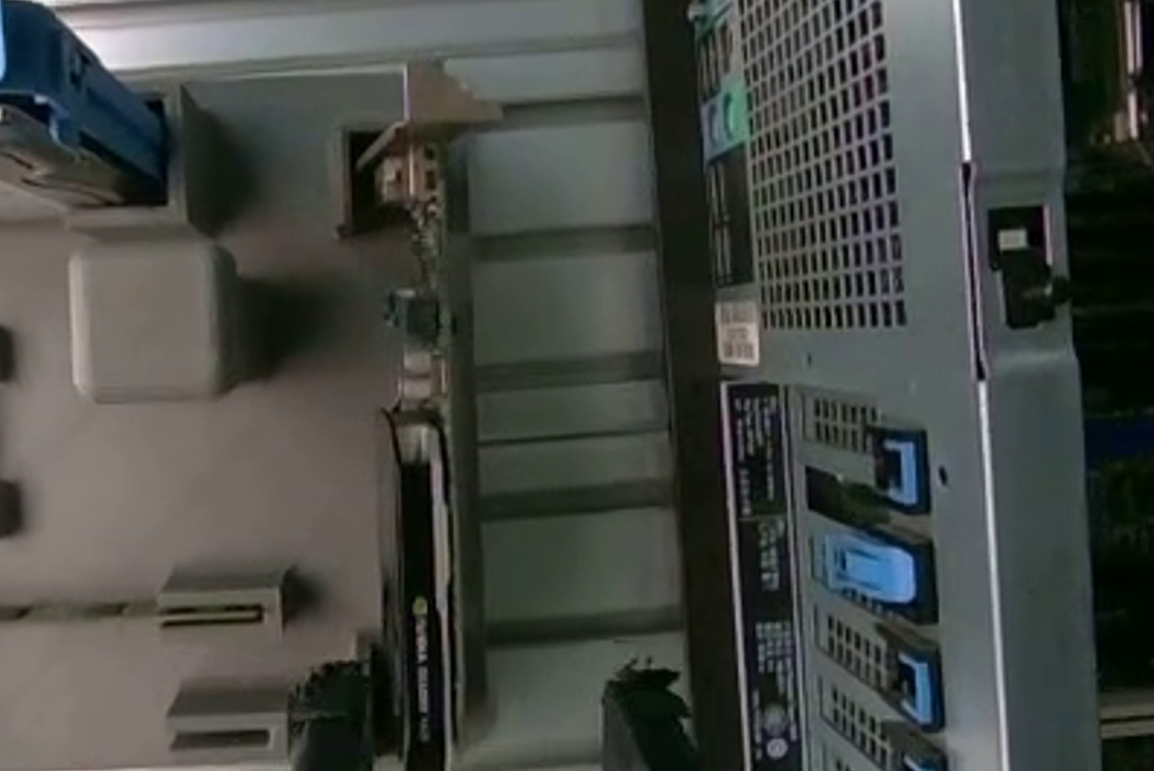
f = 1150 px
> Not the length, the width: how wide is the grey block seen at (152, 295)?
Around 3 cm across.
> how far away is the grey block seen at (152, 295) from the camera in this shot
21 cm.
